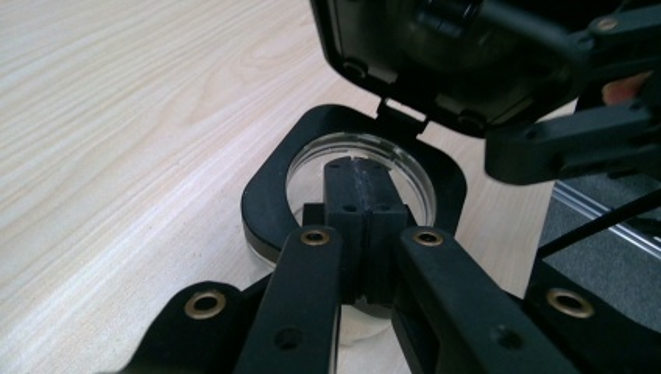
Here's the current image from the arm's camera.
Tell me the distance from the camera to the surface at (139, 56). 10.4 inches
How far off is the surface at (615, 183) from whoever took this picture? 46.3 inches
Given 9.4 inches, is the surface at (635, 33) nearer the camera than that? Yes
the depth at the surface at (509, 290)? 8.1 inches
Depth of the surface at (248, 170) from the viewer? 8.8 inches
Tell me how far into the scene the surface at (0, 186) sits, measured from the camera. 7.5 inches
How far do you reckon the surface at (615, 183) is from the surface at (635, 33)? 54.9 inches
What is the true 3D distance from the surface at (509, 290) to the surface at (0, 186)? 11.9 inches
